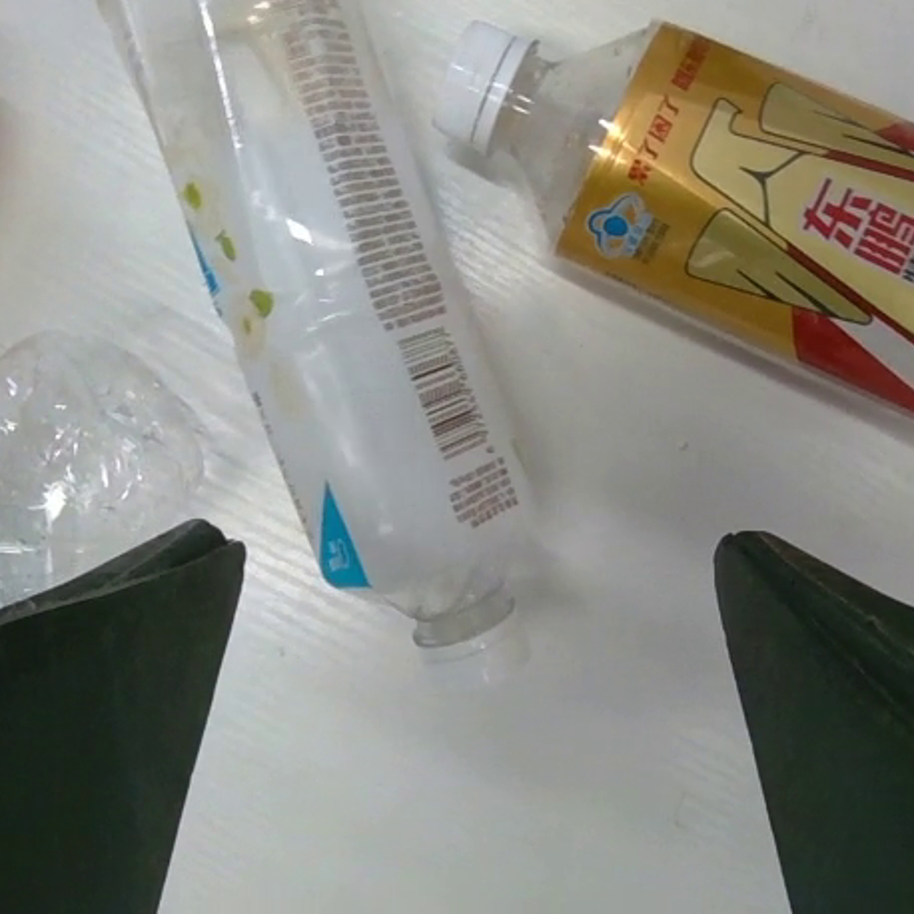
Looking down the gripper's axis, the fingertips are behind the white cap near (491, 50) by 12.7 centimetres.
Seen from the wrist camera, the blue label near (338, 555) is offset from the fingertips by 3.5 centimetres to the left.
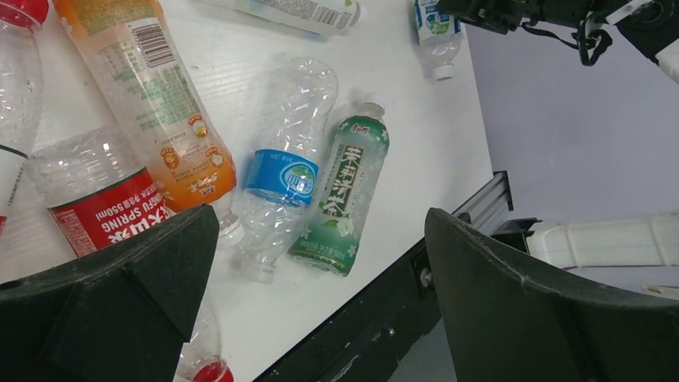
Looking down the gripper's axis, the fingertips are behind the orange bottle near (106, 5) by 15.7 centimetres.
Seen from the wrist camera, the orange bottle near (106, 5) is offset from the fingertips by 14.3 centimetres to the left.
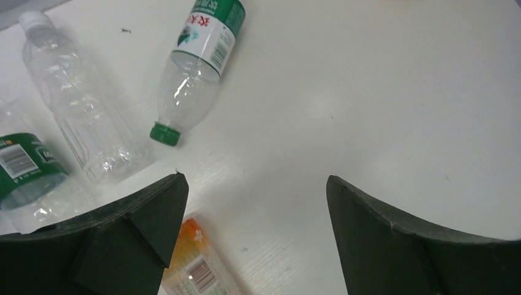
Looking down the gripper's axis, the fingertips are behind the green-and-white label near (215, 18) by 22.7 centimetres.
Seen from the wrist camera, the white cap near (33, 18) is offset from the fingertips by 25.7 centimetres to the left.
